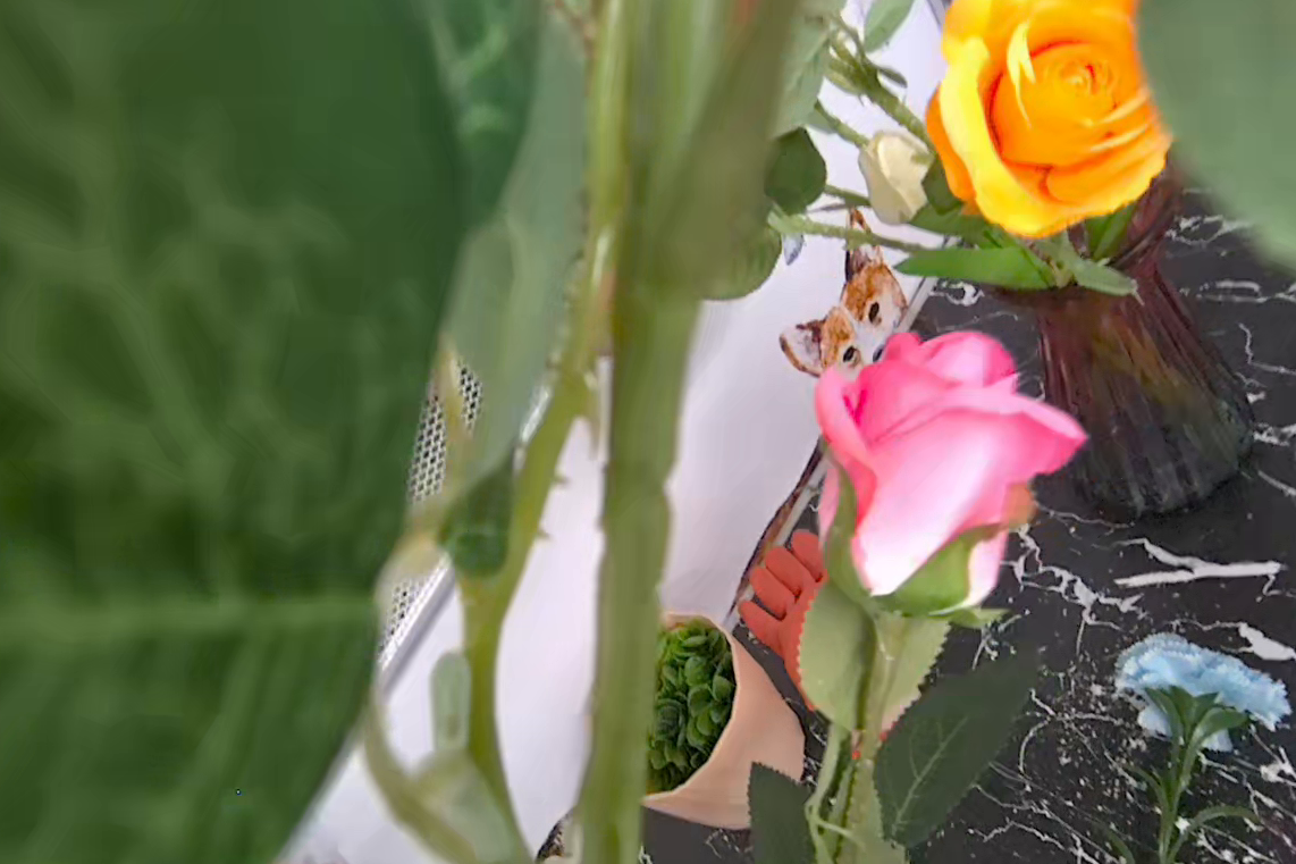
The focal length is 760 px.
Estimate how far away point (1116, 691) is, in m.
0.464
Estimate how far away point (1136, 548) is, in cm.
49.3
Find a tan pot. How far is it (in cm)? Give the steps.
Position in the image: (758, 737)
Edge pixels: (705, 825), (772, 682)
Apparent span = √((772 − 705)² + (825 − 682)²) = 158 px
Physical span ≈ 10.3 cm
Distance = focal length × physical span ÷ apparent span = 760 × 10.3 ÷ 158 = 49.5 cm
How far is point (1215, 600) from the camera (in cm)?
45.0
